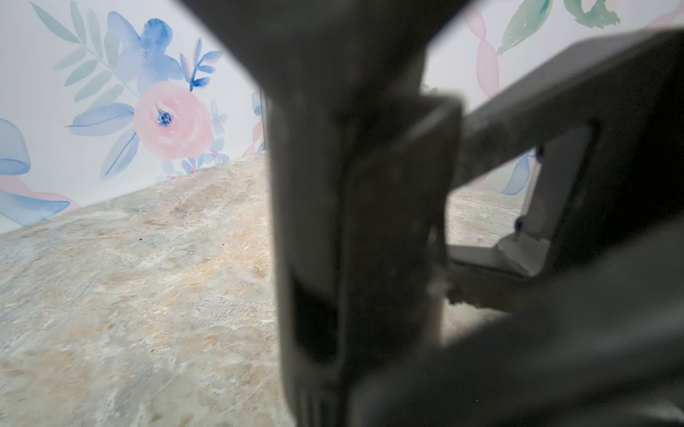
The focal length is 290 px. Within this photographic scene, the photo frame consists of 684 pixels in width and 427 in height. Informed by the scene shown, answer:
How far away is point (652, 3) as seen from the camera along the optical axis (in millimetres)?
385

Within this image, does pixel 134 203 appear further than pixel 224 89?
No

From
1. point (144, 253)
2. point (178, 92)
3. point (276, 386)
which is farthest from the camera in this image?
point (178, 92)

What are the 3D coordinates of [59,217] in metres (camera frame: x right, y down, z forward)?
(-0.355, 0.006, 0.379)

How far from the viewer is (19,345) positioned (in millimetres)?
212

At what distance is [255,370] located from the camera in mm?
198

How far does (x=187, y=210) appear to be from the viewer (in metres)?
0.410

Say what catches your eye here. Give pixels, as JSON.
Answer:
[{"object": "dark upright bar", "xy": [305, 231]}]

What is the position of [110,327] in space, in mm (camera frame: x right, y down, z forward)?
(-179, 83, 229)

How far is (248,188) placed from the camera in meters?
0.490

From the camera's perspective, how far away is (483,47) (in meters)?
0.494

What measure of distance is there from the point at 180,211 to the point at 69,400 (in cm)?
25.7

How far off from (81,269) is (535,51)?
0.660 metres

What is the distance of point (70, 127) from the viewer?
0.413 meters

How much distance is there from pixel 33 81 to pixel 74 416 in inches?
15.66

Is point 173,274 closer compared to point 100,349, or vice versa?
point 100,349

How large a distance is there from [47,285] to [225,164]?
36.0 cm

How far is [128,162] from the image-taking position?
1.581ft
